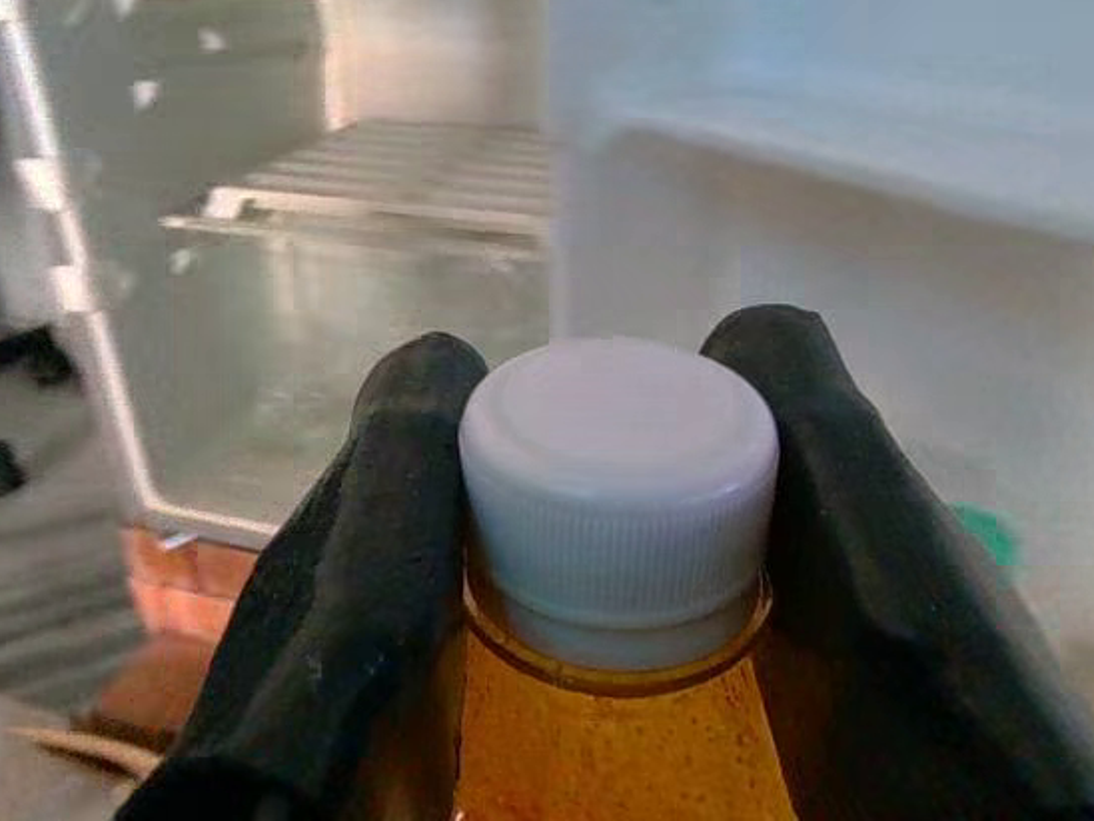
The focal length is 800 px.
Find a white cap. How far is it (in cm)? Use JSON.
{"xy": [615, 474], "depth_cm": 6.4}
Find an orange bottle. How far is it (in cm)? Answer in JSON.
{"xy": [611, 736], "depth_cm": 7.2}
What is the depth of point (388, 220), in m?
0.56
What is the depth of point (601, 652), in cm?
6.8
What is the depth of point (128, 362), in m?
0.59
